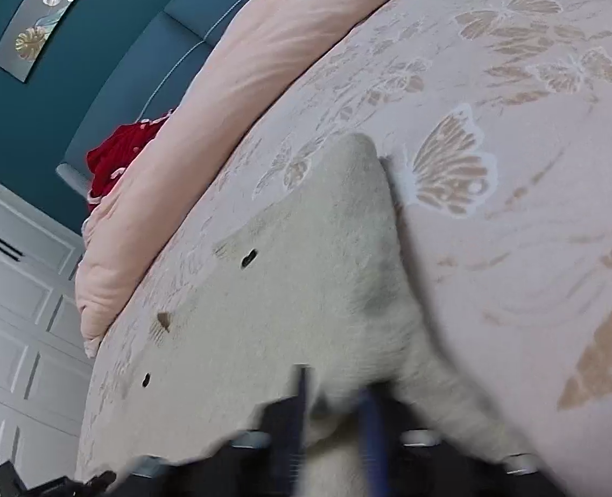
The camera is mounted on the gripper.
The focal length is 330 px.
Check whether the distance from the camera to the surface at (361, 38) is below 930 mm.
Yes
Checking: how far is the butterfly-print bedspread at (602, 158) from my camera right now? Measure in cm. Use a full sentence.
Along the camera's viewing axis, the butterfly-print bedspread at (602, 158) is 10.9 cm out.
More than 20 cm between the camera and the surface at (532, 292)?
No
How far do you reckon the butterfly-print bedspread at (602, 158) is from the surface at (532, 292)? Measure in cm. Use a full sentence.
In the real scene, the butterfly-print bedspread at (602, 158) and the surface at (532, 292) are separated by 8.1 cm, point to point.
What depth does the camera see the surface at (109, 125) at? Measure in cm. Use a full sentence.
In camera coordinates, the surface at (109, 125) has a depth of 139.4 cm.
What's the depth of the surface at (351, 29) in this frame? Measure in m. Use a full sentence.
Seen from the camera, the surface at (351, 29) lies at a depth of 0.679 m.
